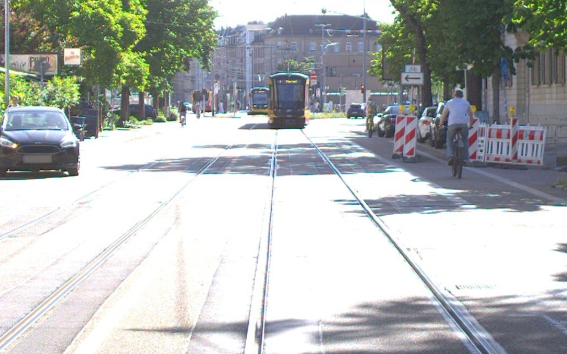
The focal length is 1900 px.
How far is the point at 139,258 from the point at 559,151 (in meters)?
30.2

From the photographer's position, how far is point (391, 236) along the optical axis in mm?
21726

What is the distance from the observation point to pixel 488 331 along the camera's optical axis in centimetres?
1308

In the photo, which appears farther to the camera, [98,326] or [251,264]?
[251,264]

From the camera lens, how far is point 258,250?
65.3 feet

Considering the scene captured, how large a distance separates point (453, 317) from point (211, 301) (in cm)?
207

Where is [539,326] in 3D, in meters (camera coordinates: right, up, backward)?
(1.78, -1.03, -13.22)

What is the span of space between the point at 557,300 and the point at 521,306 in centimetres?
59

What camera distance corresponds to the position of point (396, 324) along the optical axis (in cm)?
1324

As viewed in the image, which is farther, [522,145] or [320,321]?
[522,145]

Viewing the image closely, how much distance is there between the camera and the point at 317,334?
12.7 meters

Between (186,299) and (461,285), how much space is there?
259cm

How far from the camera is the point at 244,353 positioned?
38.6ft

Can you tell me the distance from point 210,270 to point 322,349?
5.77 m

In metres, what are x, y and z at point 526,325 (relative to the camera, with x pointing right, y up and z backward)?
(1.69, -1.03, -13.21)

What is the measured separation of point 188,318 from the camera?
13.5 m

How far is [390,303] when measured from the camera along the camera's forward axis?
14.7 meters

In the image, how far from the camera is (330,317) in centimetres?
1357

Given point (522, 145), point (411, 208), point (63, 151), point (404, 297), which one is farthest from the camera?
point (522, 145)

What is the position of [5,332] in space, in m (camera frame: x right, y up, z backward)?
(-1.87, -1.04, -12.82)

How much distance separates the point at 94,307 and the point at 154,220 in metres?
10.6

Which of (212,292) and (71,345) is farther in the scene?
(212,292)

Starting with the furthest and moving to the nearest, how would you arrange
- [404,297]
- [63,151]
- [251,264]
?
[63,151], [251,264], [404,297]
